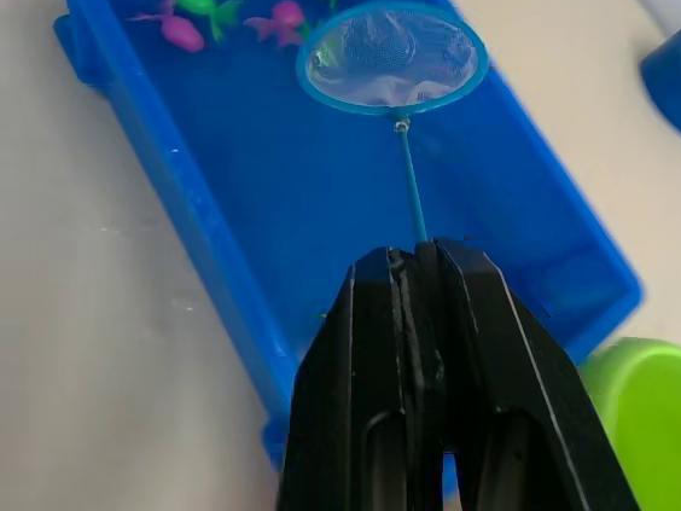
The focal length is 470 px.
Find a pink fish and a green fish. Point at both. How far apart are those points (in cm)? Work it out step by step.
Pink fish: at (287, 18), depth ~ 27.0 cm
Green fish: at (197, 0), depth ~ 24.4 cm
Offset in the image plane ~ 4.2 cm
Depth offset = 27.0 - 24.4 = 2.6 cm
Total distance = sqrt(offset in the image plane**2 + depth offset**2) = sqrt(4.2**2 + 2.6**2) = 4.9 cm
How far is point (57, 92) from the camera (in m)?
0.214
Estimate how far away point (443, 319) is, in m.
0.072
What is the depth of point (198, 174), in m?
0.162
